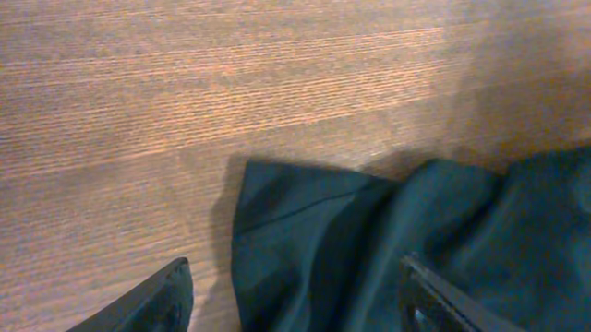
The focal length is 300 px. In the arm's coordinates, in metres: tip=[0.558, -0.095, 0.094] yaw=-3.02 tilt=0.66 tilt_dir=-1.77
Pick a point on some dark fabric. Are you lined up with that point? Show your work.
Dark fabric: pixel (329, 224)
Going straight down, the gripper lands at: (258, 245)
Gap right in the picture ≈ 0.046 m
Gap up in the picture ≈ 0.014 m
Picture right, in the arm's axes = (cos(yaw), sin(yaw)) = (cos(-3.02), sin(-3.02)) = (-0.993, -0.121)
Picture up, in the arm's axes = (-sin(yaw), cos(yaw)) = (0.121, -0.993)
Move = gap right × picture right + gap up × picture up = 0.046 × (-0.993, -0.121) + 0.014 × (0.121, -0.993) = (-0.044, -0.019) m
Target = tip + move = (0.558, -0.095) + (-0.044, -0.019) = (0.514, -0.114) m
Length of the move = √((-0.044)² + (-0.019)²) = 0.048 m
Lined up (within 0.02 m)? 0.048 ≥ 0.02, so no
